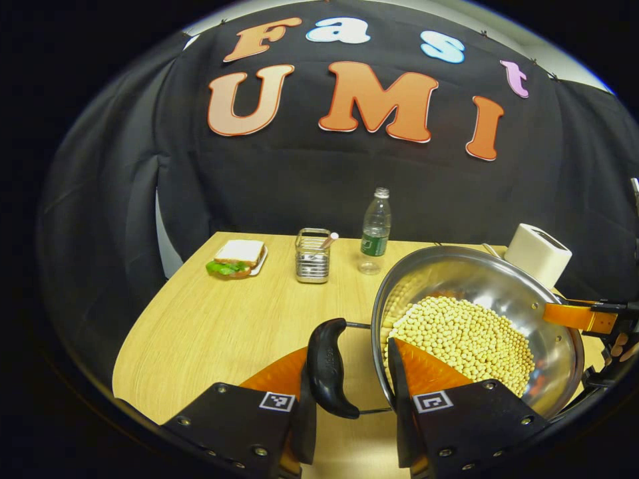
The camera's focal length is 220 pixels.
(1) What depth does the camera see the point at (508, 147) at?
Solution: 51.0cm
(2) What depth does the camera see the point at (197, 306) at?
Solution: 37.8cm
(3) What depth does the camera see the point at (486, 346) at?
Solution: 15.3cm
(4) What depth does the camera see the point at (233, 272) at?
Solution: 46.2cm
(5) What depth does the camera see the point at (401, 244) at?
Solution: 67.5cm
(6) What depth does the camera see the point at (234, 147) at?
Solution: 65.7cm
